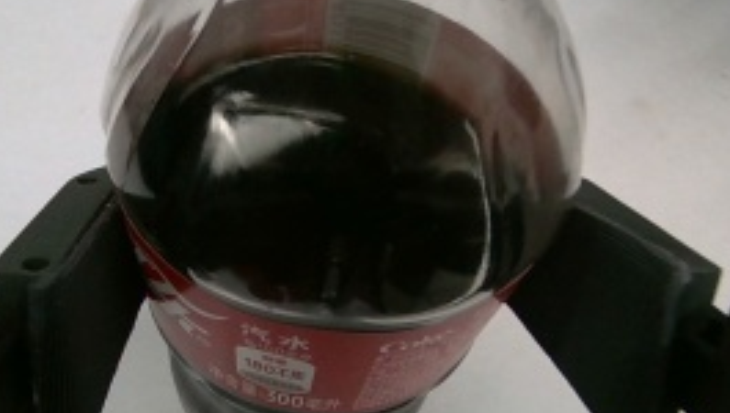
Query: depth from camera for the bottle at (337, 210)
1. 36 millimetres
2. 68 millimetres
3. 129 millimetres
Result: 2.
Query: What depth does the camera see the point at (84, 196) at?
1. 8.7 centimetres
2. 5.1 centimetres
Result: 1.
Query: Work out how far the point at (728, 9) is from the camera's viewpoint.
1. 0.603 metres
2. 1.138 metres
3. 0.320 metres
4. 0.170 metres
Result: 3.
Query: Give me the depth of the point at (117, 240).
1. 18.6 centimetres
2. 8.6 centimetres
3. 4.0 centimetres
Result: 2.
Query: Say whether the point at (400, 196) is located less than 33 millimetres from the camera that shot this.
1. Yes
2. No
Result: 2.
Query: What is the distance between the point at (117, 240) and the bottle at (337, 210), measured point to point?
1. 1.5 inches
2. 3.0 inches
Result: 1.
